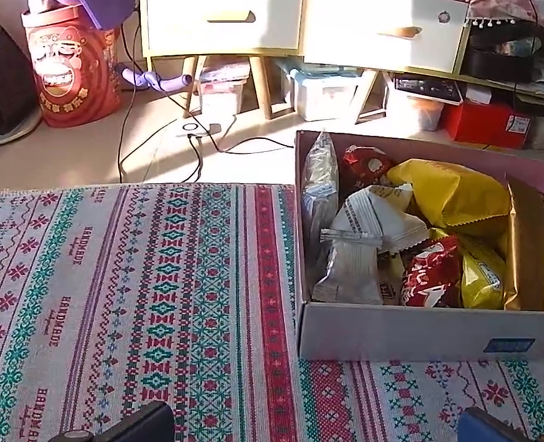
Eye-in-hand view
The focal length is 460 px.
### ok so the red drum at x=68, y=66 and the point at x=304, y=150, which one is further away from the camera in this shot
red drum at x=68, y=66

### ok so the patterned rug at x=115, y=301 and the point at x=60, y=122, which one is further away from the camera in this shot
point at x=60, y=122

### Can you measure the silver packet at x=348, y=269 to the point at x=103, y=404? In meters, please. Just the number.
0.155

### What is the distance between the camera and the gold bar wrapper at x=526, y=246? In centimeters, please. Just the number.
24.9

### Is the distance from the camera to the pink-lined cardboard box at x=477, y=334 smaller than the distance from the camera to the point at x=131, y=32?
Yes.

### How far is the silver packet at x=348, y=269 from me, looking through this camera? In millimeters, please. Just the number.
251

